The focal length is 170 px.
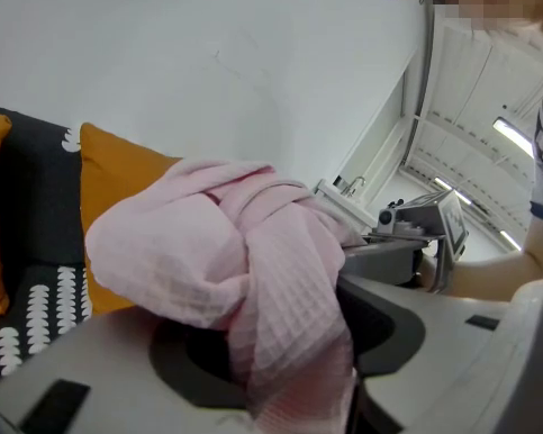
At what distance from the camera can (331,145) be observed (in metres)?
0.937

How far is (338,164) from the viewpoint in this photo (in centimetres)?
120.6

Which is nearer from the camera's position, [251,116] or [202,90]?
[202,90]

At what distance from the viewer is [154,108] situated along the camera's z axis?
30.4 centimetres

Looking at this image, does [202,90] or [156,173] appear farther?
[202,90]

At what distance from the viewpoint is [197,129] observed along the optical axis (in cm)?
41.1

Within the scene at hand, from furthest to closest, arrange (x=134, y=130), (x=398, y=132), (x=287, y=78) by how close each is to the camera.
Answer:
(x=398, y=132) → (x=287, y=78) → (x=134, y=130)

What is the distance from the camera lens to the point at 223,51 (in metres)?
0.309

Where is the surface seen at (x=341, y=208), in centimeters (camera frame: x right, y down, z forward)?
(46.9, -5.2, 108.5)

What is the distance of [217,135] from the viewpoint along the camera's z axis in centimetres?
46.4

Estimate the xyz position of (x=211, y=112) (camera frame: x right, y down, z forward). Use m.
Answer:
(-0.170, -0.287, 0.408)

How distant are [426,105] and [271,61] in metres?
2.831

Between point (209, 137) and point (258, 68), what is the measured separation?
26.1 centimetres

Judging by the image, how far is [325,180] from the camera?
1161 mm

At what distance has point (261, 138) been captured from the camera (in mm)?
581

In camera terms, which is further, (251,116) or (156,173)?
(251,116)

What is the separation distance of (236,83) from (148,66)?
0.784 feet

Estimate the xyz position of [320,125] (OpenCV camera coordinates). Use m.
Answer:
(0.248, -0.459, 0.754)

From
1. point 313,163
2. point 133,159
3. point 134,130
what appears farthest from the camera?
point 313,163

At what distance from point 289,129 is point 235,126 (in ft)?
0.843

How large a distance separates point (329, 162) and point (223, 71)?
893 millimetres

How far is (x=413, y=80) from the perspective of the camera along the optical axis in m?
1.269

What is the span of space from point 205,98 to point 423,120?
3340 millimetres
